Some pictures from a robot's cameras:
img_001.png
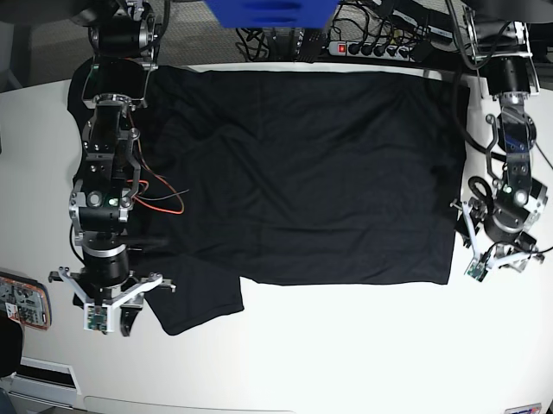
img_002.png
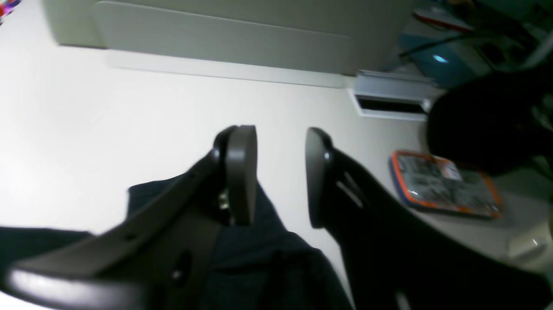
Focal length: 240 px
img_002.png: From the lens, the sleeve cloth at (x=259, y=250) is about three hundred six millimetres away.
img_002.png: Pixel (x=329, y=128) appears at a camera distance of four hundred sixty-four millimetres.
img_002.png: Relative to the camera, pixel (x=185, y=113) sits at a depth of four hundred three millimetres.
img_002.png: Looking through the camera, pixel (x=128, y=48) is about four hundred forty-six millimetres away.
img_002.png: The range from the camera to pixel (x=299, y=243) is three hundred twenty-two millimetres.
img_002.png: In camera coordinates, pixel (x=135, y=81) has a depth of four hundred seventeen millimetres.
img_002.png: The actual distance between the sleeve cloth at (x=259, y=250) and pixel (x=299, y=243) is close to fifty-six millimetres.
